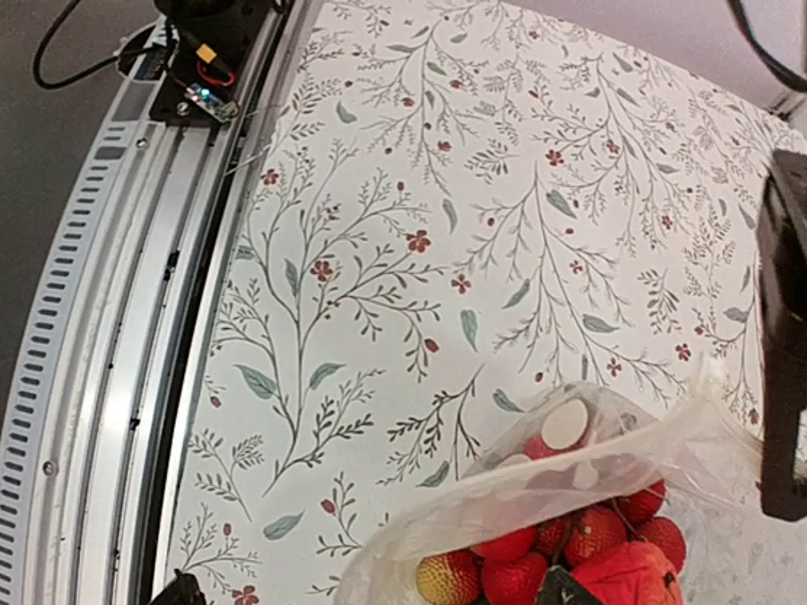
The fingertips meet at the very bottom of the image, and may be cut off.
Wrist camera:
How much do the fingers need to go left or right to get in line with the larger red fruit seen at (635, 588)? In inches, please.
right by 4.4
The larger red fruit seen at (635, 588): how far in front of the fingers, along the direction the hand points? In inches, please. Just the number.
1.8
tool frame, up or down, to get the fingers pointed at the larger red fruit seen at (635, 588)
down
